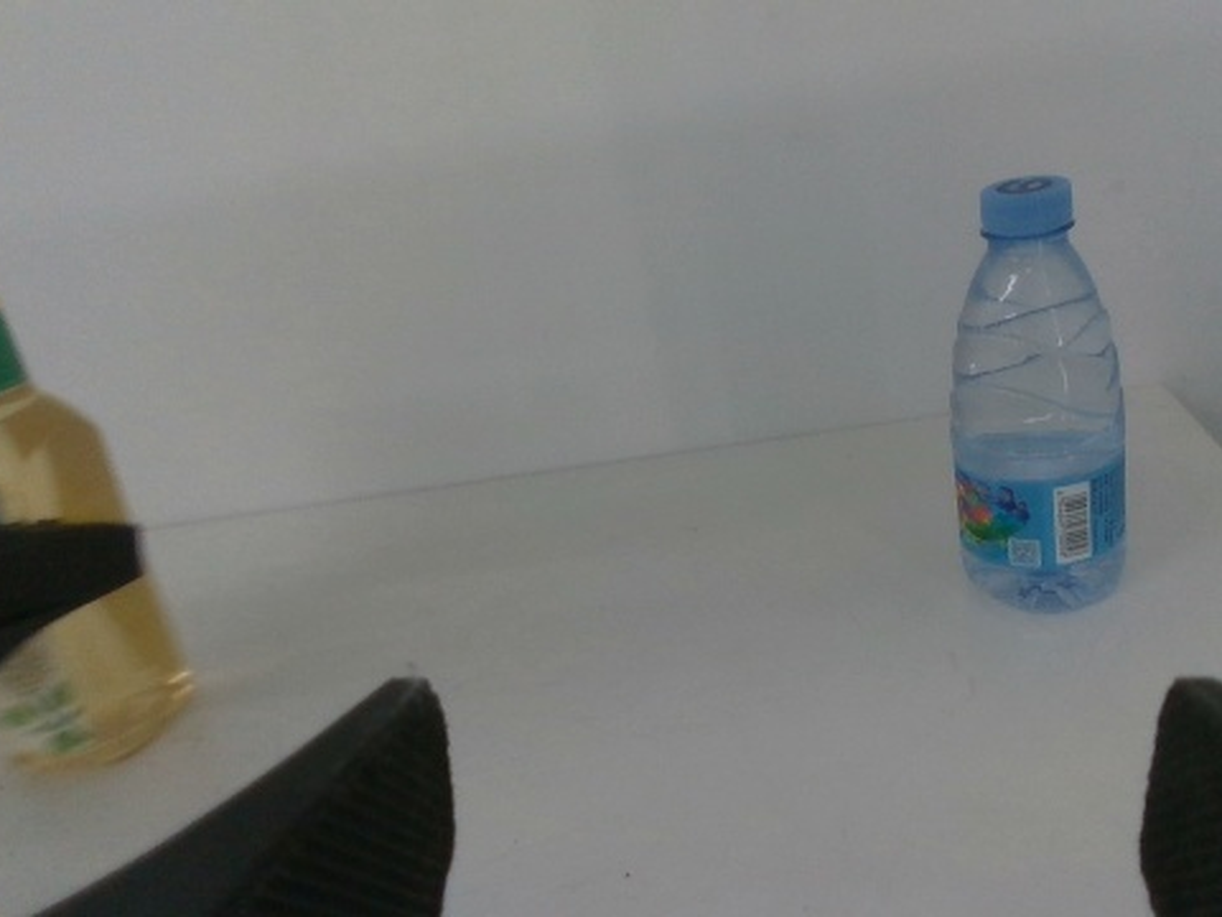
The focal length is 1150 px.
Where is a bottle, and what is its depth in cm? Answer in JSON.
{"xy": [1034, 355], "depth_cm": 40.7}
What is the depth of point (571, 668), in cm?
46.6
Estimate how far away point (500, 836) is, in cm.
38.5
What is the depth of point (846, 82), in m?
0.563
